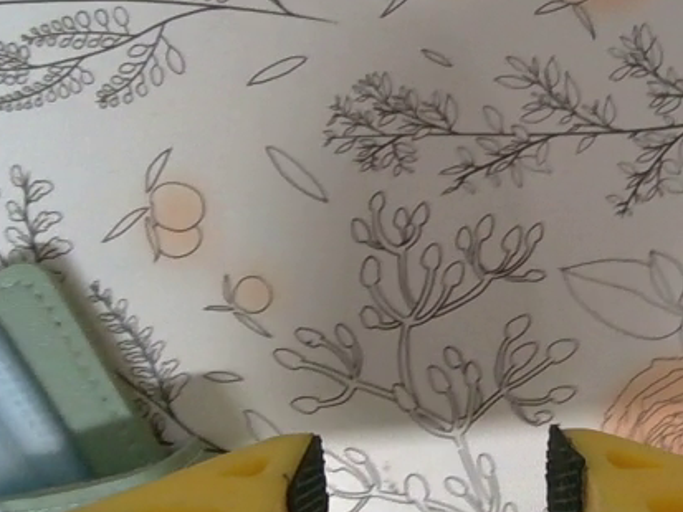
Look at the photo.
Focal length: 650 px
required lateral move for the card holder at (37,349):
left
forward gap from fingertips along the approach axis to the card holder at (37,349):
0.9 inches
